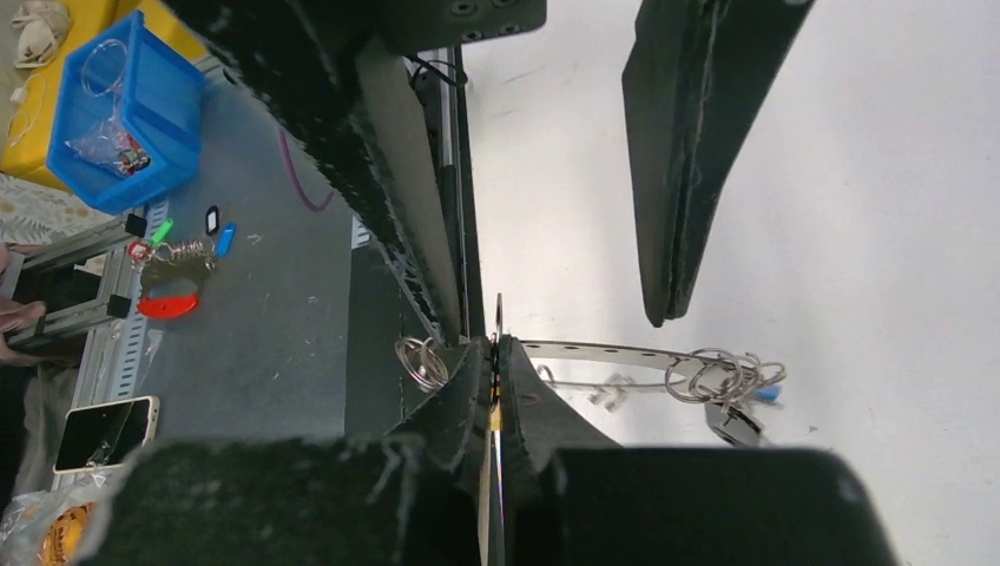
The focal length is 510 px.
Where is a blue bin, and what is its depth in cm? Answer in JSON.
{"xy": [160, 83], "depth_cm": 71.4}
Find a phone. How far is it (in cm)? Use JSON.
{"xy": [112, 427], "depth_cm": 61.6}
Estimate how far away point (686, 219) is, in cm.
10.5
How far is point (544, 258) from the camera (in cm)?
46.3
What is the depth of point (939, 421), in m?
0.316
